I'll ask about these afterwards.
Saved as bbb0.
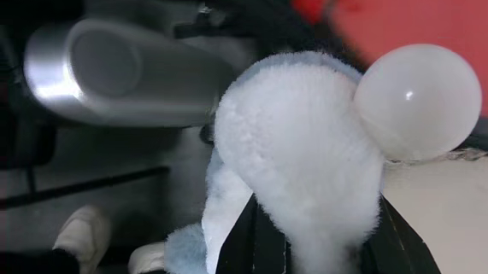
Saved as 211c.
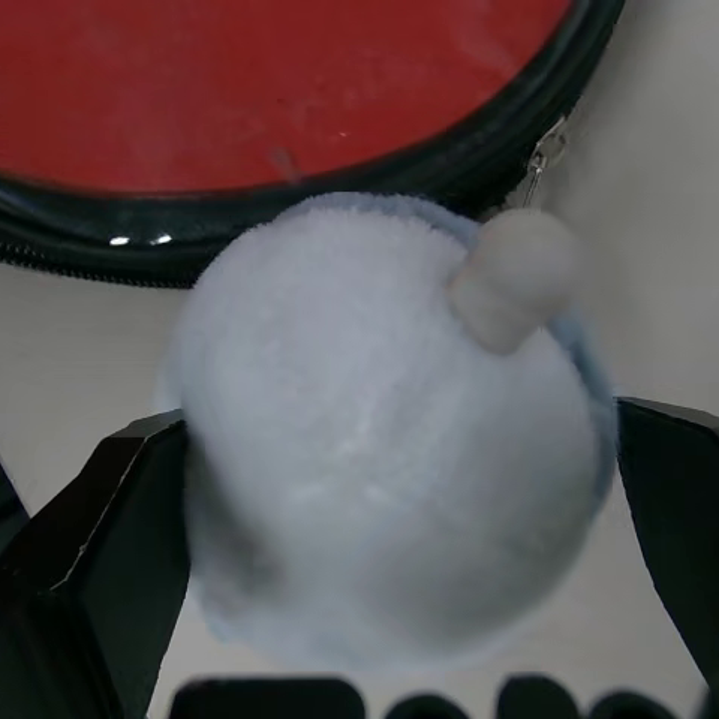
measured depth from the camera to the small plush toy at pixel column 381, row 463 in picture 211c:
0.072 m
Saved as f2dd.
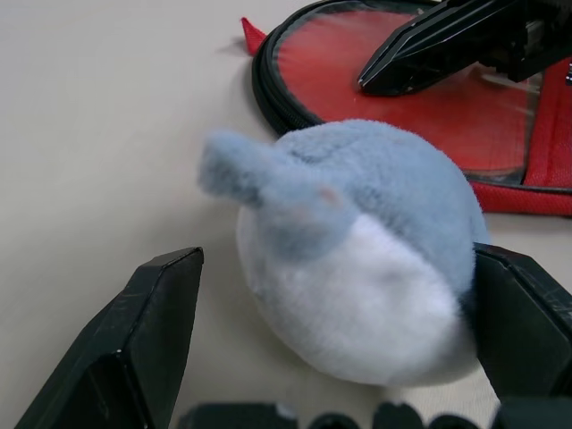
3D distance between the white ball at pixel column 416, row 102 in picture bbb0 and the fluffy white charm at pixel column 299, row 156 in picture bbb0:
0.024 m
